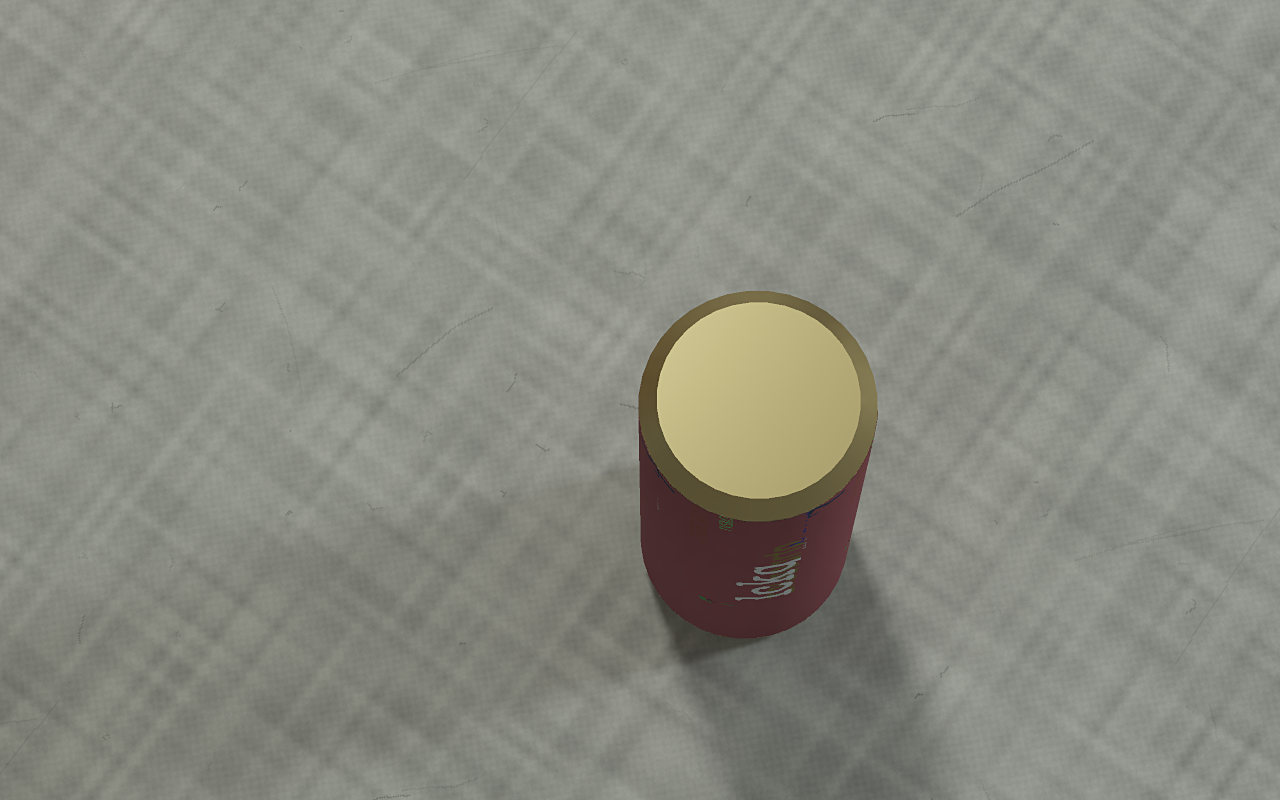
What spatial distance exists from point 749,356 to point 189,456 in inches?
7.70

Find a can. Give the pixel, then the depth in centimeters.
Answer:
(752, 460), 75.2 centimeters

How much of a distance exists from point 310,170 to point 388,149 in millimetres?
21

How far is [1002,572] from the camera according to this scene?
882 millimetres

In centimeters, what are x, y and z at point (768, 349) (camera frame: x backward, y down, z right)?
(-75.9, -1.1, 2.8)

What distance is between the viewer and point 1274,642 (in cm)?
87.7

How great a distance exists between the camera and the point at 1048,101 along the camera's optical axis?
91.7 centimetres

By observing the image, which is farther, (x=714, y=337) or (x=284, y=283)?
(x=284, y=283)

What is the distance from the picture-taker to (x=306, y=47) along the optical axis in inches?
36.31

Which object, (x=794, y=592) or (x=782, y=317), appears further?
(x=794, y=592)

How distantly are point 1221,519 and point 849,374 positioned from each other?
169mm

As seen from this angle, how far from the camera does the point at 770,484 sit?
750 mm

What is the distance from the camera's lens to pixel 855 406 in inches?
29.72

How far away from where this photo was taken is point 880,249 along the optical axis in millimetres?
906

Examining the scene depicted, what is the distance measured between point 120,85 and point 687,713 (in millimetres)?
228

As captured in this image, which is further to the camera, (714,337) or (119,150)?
(119,150)

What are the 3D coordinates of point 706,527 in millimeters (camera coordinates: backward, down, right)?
(-768, 29, 15)

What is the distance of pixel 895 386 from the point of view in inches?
35.26
